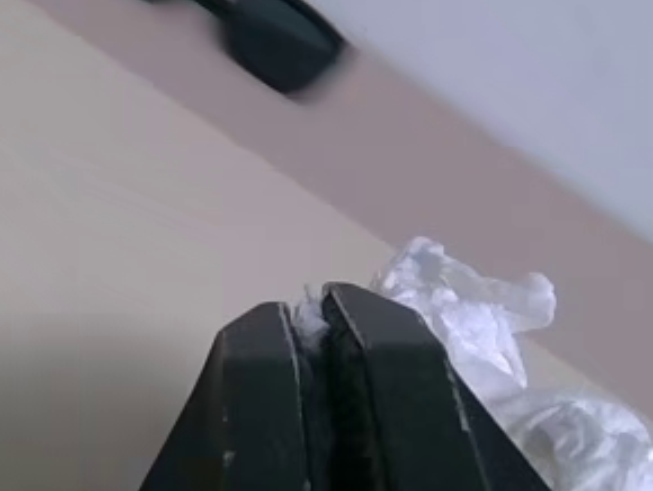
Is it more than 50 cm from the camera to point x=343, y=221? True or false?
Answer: false
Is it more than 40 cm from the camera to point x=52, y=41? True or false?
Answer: false
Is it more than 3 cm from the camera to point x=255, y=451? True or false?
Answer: true
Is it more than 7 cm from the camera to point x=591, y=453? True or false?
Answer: true
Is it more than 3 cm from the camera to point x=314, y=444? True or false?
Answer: true
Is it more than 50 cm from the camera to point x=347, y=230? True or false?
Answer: false
